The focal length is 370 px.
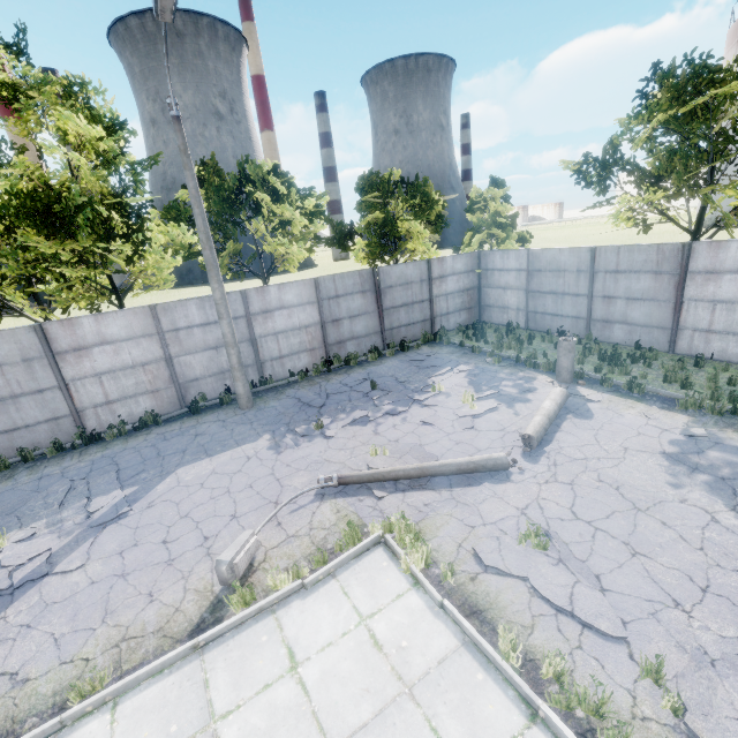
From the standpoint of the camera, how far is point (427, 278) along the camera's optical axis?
17.5 m

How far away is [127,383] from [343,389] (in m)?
7.04

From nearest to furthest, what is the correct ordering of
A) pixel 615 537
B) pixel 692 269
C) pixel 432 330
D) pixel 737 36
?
pixel 615 537
pixel 692 269
pixel 432 330
pixel 737 36

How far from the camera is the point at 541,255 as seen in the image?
15.9 m

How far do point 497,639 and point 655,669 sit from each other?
1650 mm

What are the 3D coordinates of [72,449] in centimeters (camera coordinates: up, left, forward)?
(-239, 885, 1099)

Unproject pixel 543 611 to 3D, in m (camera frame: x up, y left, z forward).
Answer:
(-3.28, -2.36, 4.98)

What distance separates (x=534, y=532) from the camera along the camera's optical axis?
19.7 ft

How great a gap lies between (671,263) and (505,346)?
588cm

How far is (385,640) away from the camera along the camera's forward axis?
4.85 metres

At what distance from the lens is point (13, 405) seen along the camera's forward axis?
10.6 m

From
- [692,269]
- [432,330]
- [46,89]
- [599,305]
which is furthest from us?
[432,330]

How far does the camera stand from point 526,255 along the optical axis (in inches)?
658

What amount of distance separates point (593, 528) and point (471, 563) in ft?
7.28

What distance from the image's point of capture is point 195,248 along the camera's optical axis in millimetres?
21250

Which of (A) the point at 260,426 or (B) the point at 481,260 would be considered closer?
(A) the point at 260,426

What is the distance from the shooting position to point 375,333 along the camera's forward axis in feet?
55.0

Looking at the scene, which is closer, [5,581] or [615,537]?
[615,537]

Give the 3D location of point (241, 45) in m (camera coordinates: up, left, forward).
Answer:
(62.18, 24.50, 70.94)

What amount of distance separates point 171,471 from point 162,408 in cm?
416

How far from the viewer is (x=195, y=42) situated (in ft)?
210

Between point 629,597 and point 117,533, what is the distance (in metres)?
8.91

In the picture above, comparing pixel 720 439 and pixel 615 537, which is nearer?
pixel 615 537
